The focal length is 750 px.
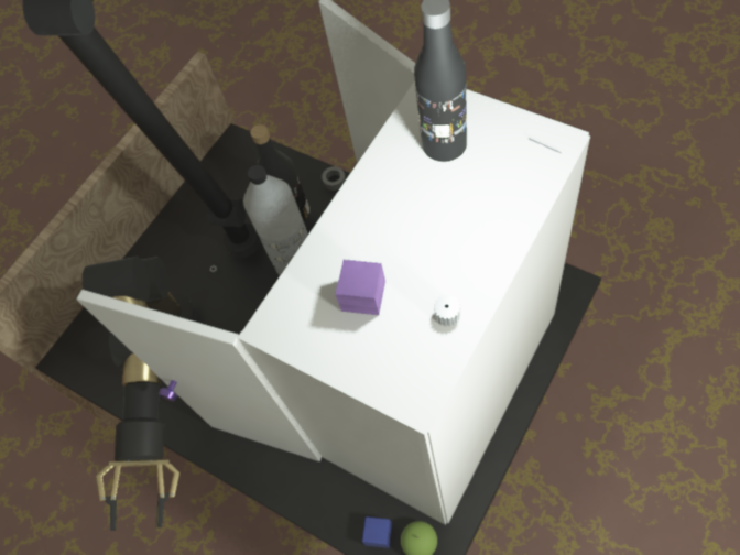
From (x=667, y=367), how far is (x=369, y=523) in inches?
44.14

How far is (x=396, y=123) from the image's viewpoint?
1.012 metres

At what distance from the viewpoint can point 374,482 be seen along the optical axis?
1.293 meters

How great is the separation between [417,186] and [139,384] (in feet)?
1.895

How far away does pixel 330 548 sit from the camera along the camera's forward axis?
1.912 m

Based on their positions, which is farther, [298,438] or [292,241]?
[292,241]

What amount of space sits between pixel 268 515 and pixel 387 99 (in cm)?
123.0

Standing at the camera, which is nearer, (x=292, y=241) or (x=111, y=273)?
(x=111, y=273)

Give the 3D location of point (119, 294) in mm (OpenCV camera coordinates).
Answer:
(-407, 28, 1245)

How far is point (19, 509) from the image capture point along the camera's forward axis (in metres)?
2.069

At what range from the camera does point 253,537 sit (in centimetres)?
195.1

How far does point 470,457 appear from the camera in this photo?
3.919 feet

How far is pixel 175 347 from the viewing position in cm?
99.0

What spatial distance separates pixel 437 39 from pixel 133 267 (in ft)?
2.239

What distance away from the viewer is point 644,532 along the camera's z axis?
6.005 feet

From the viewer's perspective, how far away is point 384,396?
32.84 inches

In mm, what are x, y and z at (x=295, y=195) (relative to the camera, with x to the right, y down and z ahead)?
(-145, -160, 1481)

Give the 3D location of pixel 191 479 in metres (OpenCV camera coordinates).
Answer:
(-0.479, 0.542, 2.045)

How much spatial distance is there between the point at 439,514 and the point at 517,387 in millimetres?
288

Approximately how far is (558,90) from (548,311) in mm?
1390
